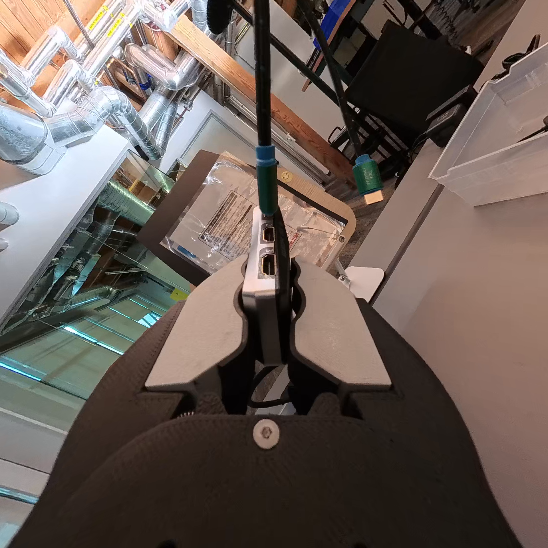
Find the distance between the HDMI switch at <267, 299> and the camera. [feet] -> 0.3 feet
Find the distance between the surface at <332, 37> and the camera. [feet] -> 5.9 feet
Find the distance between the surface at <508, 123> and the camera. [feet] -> 1.4 feet
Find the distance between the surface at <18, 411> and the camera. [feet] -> 7.9 feet
